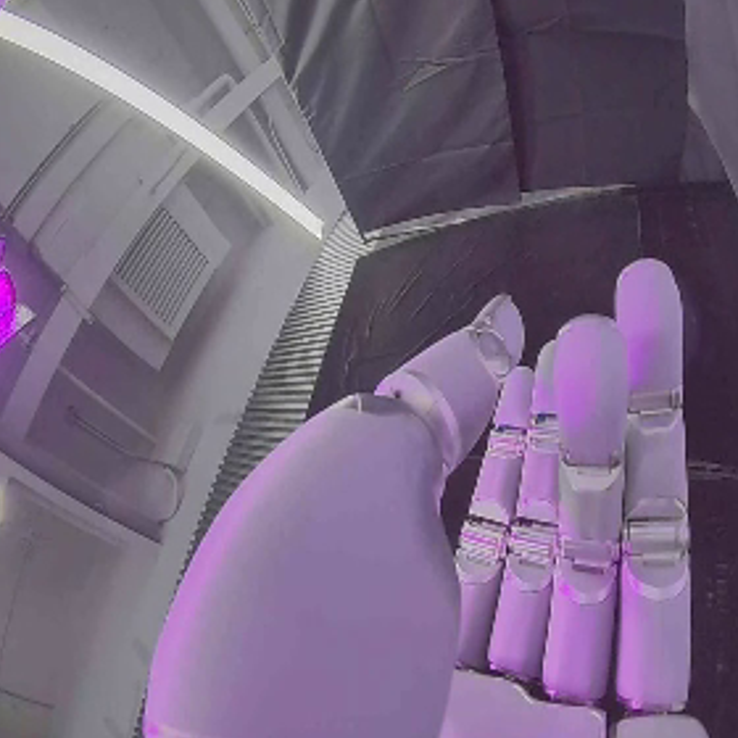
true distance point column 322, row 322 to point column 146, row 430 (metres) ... 0.85
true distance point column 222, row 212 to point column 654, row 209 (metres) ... 1.78
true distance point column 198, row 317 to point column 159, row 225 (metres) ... 0.38
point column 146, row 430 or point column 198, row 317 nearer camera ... point column 146, row 430
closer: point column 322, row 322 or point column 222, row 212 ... point column 322, row 322
